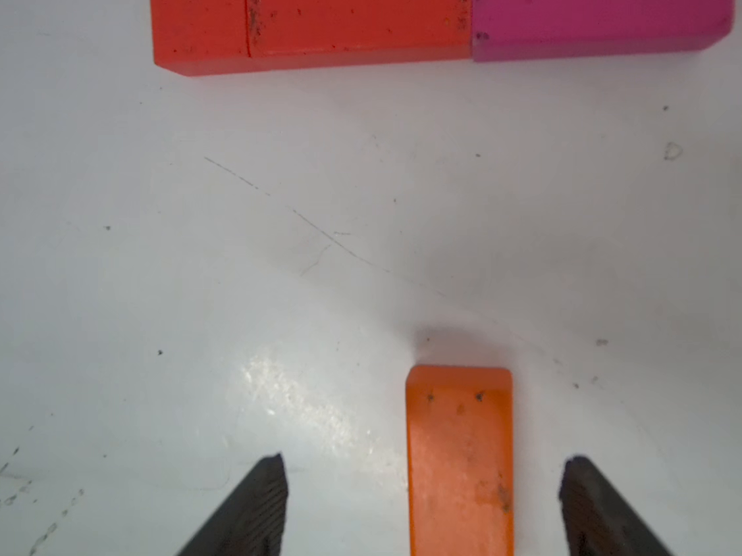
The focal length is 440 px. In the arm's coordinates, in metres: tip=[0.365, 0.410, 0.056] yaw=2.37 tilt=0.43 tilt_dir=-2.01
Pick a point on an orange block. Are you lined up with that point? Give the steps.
Orange block: pixel (459, 487)
Going straight down, the gripper lands at: (435, 434)
Error right in the image: about 0.007 m
Error up in the image: about -0.013 m
Image right, in the arm's axes = (cos(yaw), sin(yaw)) = (cos(2.37), sin(2.37)) = (-0.717, 0.697)
Image up, in the arm's axes = (-sin(yaw), cos(yaw)) = (-0.697, -0.717)
Move = error right * image right + error up * image up = 0.007 * (-0.717, 0.697) + (-0.013) * (-0.697, -0.717) = (0.004, 0.014) m
New position = tip + move = (0.365, 0.410) + (0.004, 0.014) = (0.369, 0.424) m
Distance to move = sqrt(0.004^2 + 0.014^2) = 0.015 m
Lined up (within 0.02 m)? 0.015 < 0.02, so yes
